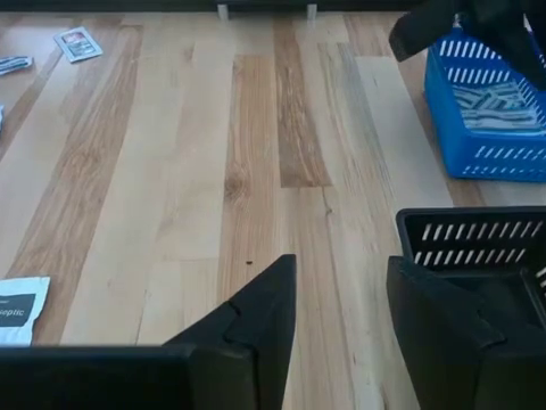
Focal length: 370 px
Input: in gripper frame, up/down to the black basket @ (501, 273)? I need it in millimetres. No need to be exact. Answer in a sentence.
Output: That's 73 mm down, gripper frame.
Input: left or right for the black basket @ (501, 273)
Answer in a sentence.
Output: That's right.
Input: What is the remaining forward travel for the fingers to reach the black basket @ (501, 273)? I need it in millimetres. No need to be exact. Tell me briefly.
Output: About 116 mm, forward only.
